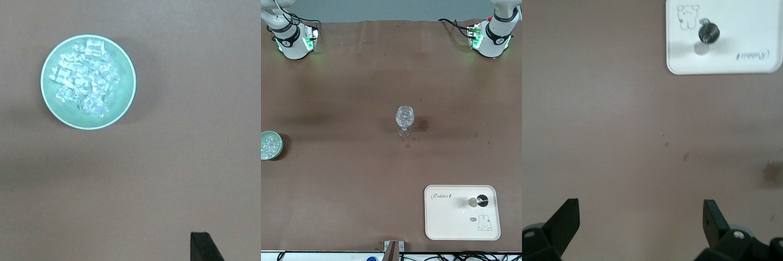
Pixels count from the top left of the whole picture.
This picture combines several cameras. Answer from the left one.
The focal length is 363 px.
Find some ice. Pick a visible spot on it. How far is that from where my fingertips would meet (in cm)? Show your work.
Where the fingertips would meet: at (84, 239), depth ≈ 16.4 cm
Ice: at (83, 79), depth ≈ 54.3 cm
Ahead = object depth - fingertip depth = 54.3 - 16.4 = 37.9 cm
Right of the fingertips ≈ -2.5 cm
Down from the fingertips ≈ -10.3 cm
Straight-line distance = √(ahead² + right² + down²) = √(37.9² + (-2.5)² + (-10.3)²) = 39.4 cm
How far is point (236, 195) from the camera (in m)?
0.596
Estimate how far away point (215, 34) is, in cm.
55.2
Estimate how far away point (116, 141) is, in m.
0.581
